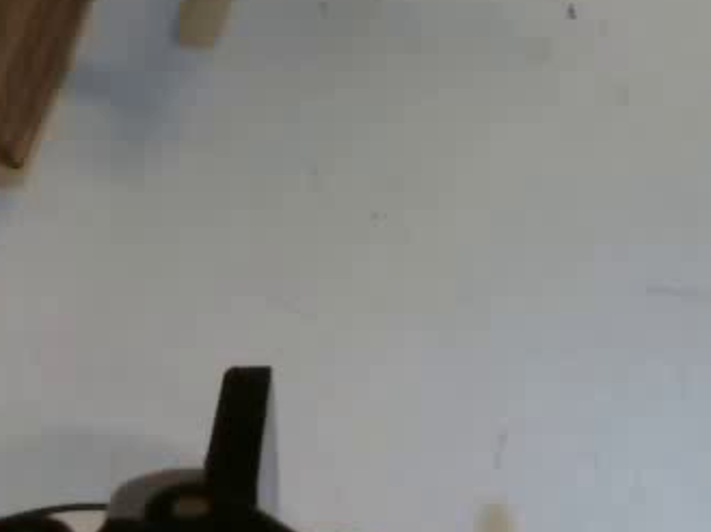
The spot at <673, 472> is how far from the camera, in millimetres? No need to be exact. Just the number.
401
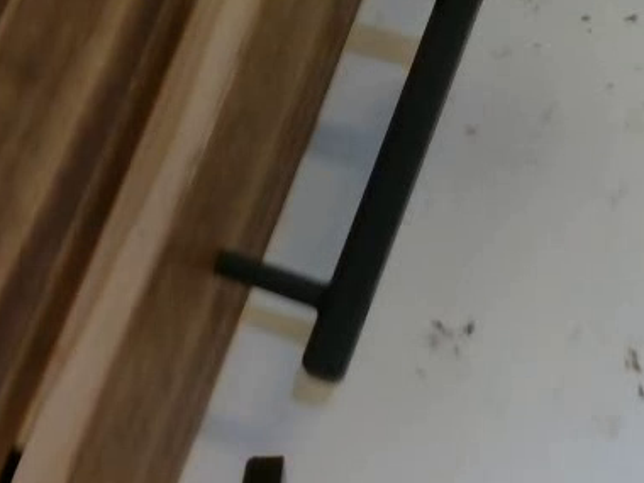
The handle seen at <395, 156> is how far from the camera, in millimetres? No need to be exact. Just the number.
358
